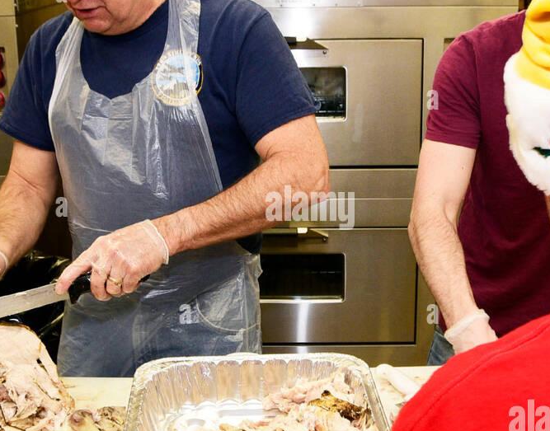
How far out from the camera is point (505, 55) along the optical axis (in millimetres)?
2177

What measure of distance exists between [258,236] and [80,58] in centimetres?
72

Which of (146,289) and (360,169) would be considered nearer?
(146,289)

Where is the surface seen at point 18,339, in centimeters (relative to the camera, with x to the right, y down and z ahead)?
(-60, 29, 201)

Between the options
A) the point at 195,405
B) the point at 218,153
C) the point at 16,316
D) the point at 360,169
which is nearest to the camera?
the point at 195,405

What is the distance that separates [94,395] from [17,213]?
2.31 ft

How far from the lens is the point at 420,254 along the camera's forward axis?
2135 millimetres

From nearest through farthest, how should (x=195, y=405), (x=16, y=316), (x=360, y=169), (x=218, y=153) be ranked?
1. (x=195, y=405)
2. (x=218, y=153)
3. (x=16, y=316)
4. (x=360, y=169)

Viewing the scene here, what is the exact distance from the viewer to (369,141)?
385cm

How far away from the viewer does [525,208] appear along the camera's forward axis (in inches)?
86.4

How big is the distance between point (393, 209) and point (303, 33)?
0.89 m

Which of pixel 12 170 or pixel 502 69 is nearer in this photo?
pixel 502 69

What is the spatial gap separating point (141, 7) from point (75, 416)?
1095 mm

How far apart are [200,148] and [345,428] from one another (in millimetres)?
950

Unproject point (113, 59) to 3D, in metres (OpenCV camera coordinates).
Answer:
(-0.45, -0.43, 2.39)

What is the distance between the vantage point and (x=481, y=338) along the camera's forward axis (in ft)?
6.24

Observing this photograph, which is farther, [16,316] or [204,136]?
[16,316]

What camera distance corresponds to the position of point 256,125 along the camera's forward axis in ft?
7.51

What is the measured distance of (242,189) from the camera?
7.30 feet

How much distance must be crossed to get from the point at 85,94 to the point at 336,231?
1.76 metres

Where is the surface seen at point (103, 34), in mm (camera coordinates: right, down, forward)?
(-472, -500, 2385)

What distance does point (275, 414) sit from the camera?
1.92 m

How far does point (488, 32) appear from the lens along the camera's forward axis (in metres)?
2.23
